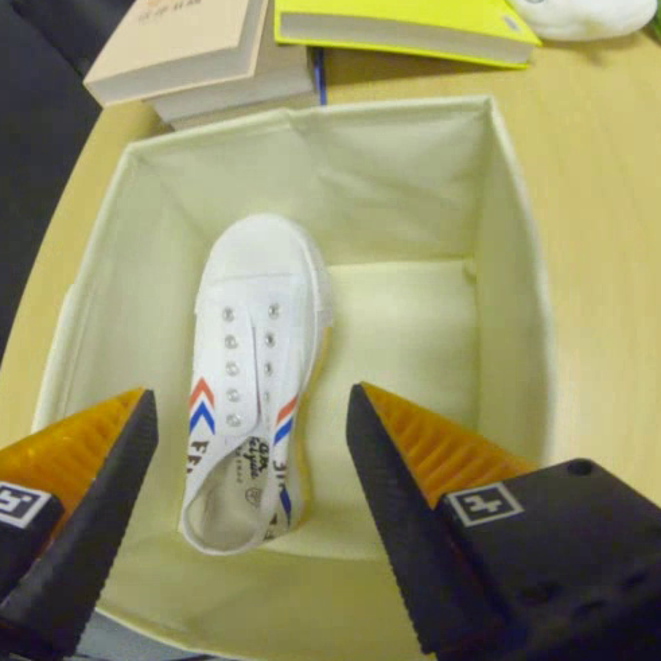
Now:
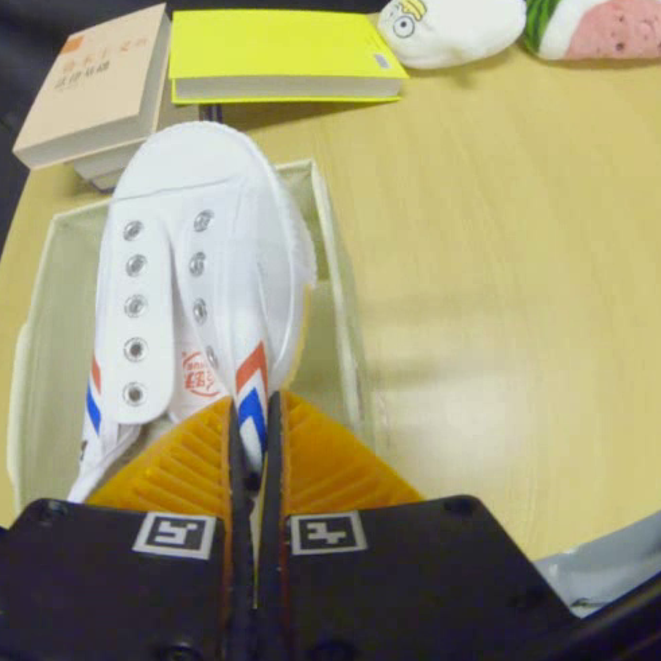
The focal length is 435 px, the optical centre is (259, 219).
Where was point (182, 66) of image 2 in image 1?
[288, 4]
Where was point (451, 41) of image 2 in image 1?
[586, 11]
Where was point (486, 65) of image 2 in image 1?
[615, 45]
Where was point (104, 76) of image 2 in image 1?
[195, 9]
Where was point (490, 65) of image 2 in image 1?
[619, 45]
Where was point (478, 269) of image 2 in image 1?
[610, 268]
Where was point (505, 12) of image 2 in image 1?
out of view
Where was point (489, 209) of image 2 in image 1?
[622, 199]
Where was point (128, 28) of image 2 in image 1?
out of view
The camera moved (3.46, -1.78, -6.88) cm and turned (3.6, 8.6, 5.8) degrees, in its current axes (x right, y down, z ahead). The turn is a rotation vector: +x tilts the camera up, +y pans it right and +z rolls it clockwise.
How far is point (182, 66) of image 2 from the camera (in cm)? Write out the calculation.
Match in image 1: (288, 4)
Lens distortion: too large to triangulate
Depth by eye ≈ 41.9 cm
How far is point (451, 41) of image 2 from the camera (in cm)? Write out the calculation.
Match in image 1: (586, 11)
Lens distortion: too large to triangulate
Depth by eye ≈ 42.3 cm
